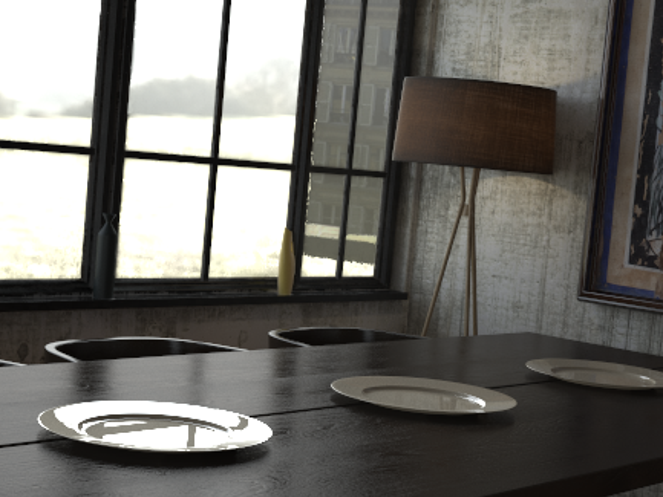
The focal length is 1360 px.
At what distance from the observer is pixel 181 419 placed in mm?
3261

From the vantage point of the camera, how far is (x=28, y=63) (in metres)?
5.32

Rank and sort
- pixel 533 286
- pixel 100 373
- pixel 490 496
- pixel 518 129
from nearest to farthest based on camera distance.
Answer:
pixel 490 496, pixel 100 373, pixel 518 129, pixel 533 286

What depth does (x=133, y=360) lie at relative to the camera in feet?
13.5

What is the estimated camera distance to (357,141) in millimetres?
6806

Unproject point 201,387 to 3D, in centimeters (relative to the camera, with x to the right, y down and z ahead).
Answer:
(-36, 38, 375)

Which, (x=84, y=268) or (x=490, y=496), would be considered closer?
(x=490, y=496)

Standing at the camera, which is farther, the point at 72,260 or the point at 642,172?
the point at 642,172

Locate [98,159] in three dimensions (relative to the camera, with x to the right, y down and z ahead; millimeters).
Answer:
(-953, -363, 5607)

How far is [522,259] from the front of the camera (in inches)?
261

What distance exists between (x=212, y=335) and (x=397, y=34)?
1927 mm

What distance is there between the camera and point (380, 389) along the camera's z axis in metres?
3.95

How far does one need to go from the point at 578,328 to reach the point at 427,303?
0.91 m

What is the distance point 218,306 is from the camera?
608cm

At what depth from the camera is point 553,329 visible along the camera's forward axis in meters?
6.50

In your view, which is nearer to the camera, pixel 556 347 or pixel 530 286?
pixel 556 347

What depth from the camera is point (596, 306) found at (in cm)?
634

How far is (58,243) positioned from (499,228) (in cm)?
227

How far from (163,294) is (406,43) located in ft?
6.46

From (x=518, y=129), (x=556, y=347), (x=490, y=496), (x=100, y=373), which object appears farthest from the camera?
(x=518, y=129)

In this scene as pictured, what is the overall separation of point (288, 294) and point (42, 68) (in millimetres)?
1644

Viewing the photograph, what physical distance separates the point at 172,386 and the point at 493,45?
11.6 ft

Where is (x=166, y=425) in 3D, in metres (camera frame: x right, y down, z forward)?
(-0.39, 0.42, 3.19)
